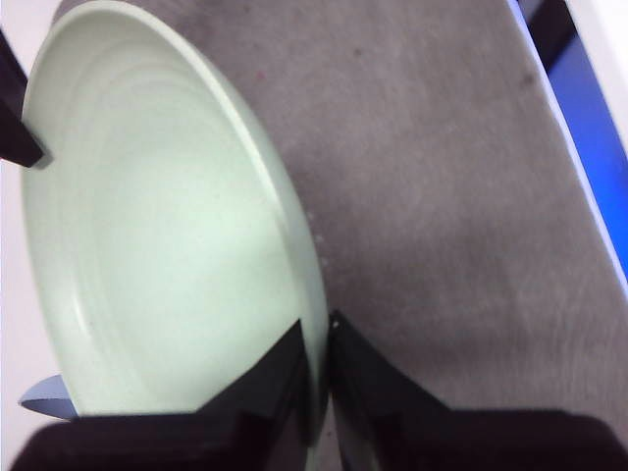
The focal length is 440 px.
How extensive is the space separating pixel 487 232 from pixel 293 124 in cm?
23.0

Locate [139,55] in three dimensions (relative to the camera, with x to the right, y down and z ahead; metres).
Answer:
(-0.059, -0.059, 0.146)

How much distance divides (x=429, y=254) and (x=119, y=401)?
24.3cm

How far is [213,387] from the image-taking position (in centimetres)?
16.8

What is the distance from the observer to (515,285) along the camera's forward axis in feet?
1.031

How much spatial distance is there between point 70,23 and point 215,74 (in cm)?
7.8

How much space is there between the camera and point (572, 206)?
0.296 meters

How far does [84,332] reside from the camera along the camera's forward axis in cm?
21.0

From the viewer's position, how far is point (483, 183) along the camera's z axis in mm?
333

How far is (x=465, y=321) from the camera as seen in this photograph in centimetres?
33.4

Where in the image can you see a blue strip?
[599, 147]

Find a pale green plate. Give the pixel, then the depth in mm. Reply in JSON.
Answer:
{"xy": [168, 225], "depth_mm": 175}

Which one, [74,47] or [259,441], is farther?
[74,47]

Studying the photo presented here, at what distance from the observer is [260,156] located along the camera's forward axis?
9.6 cm

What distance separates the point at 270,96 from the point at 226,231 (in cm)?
36.5

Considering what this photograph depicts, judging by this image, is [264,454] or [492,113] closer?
[264,454]

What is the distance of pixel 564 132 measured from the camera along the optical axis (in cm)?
30.3

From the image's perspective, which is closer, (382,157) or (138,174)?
(138,174)

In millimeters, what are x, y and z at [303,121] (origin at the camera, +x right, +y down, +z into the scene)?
(-18, -117, 452)
